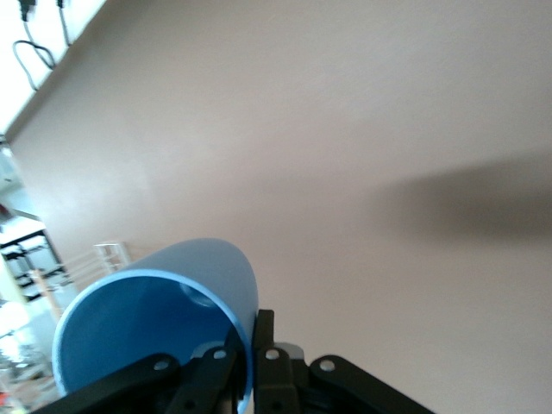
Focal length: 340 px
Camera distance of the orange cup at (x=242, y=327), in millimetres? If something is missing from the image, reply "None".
None

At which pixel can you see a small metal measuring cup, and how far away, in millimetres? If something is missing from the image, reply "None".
None

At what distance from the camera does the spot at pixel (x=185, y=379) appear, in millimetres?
around 109 millimetres

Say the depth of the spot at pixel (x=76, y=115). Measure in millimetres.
around 739 millimetres

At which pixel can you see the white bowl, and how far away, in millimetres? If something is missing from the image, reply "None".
None

